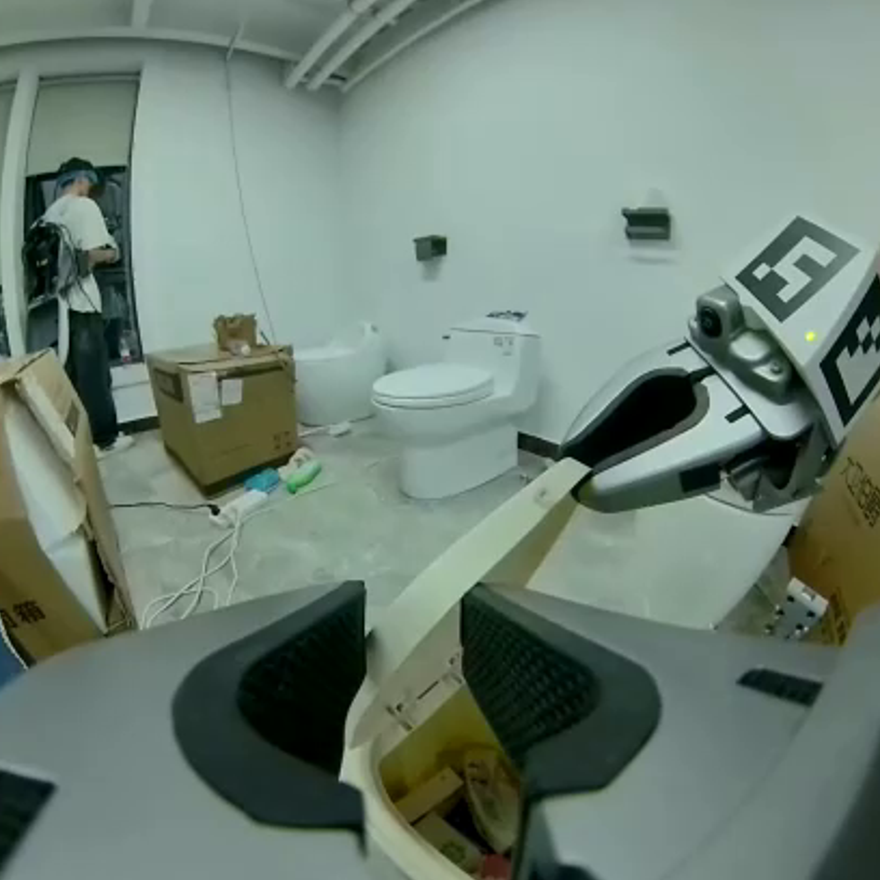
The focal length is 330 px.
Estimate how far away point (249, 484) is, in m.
1.312
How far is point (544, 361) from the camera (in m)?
1.527
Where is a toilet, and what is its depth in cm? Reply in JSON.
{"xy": [447, 415], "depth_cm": 110.3}
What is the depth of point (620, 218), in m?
1.087
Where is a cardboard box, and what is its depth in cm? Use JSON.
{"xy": [227, 410], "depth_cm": 120.6}
